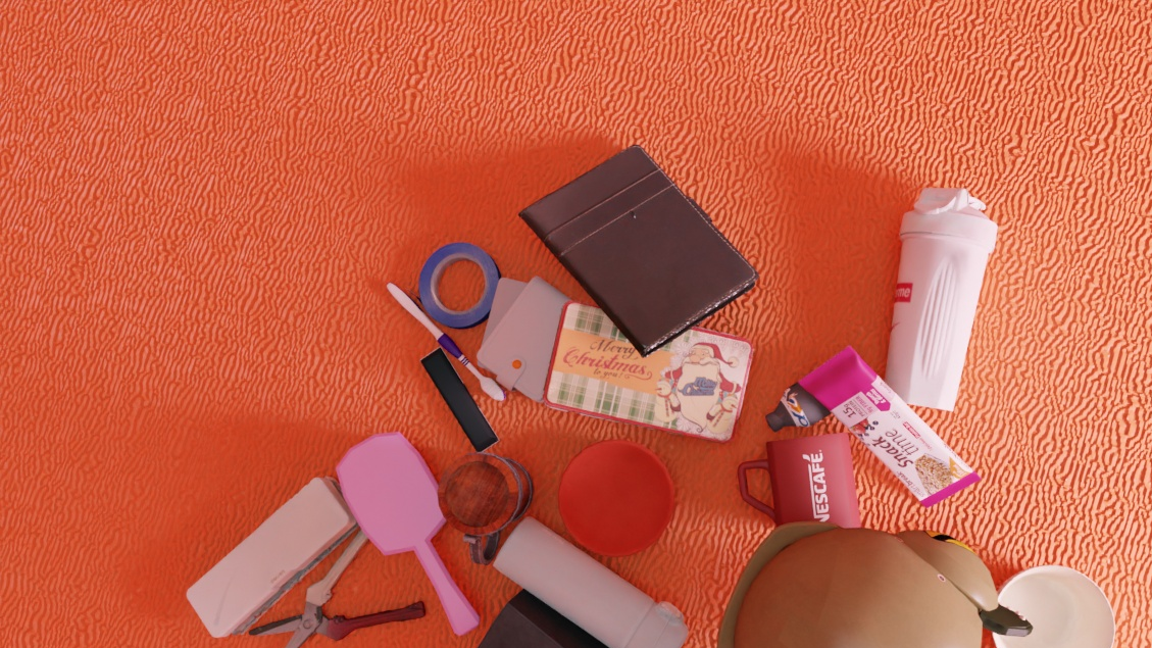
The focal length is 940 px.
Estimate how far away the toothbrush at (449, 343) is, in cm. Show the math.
Opposite edges: (387, 284), (503, 400)
Real span parallel to the image plane: about 18.1 cm
Apparent span = sqrt((503 - 387)^2 + (400 - 284)^2) = 164 px
Depth = focal length * real span / apparent span = 940 * 18.1 / 164 = 103.7 cm
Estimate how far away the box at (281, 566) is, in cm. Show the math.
Opposite edges: (201, 622), (342, 498)
Real span parallel to the image plane: about 20.2 cm
Apparent span = sqrt((342 - 201)^2 + (622 - 498)^2) = 188 px
Depth = focal length * real span / apparent span = 940 * 20.2 / 188 = 101.0 cm
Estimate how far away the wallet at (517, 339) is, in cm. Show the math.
Opposite edges: (536, 276), (506, 390)
Real span parallel to the image plane: about 12.6 cm
Apparent span = sqrt((536 - 506)^2 + (390 - 276)^2) = 118 px
Depth = focal length * real span / apparent span = 940 * 12.6 / 118 = 100.4 cm
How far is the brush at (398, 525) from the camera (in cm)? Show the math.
Opposite edges: (361, 441), (468, 633)
Real span parallel to the image plane: about 23.2 cm
Apparent span = sqrt((468 - 361)^2 + (633 - 441)^2) = 220 px
Depth = focal length * real span / apparent span = 940 * 23.2 / 220 = 99.1 cm
